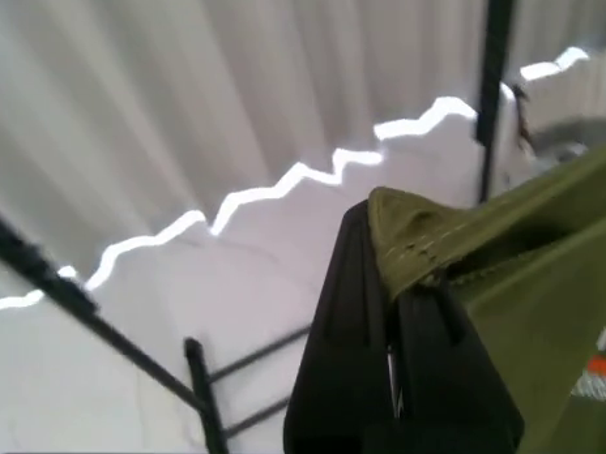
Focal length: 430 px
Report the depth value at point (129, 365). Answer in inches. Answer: About 44.6 in.
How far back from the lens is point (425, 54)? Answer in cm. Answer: About 132.3 cm.
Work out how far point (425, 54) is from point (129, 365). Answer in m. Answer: About 1.267 m.
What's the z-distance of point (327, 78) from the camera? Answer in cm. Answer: About 125.2 cm.
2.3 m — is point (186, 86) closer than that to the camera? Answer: Yes.
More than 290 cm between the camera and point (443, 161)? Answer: No.
